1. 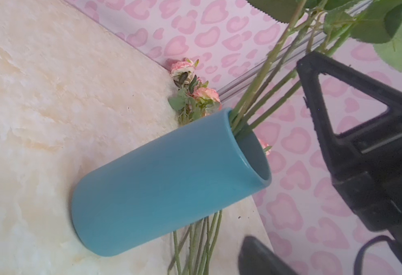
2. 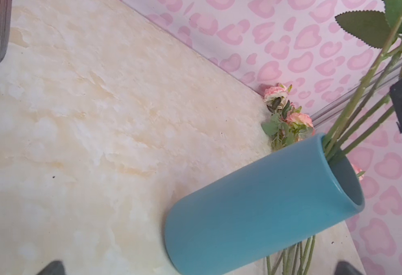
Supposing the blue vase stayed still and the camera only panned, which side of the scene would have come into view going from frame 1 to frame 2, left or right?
left
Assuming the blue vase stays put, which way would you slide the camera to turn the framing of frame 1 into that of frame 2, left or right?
left
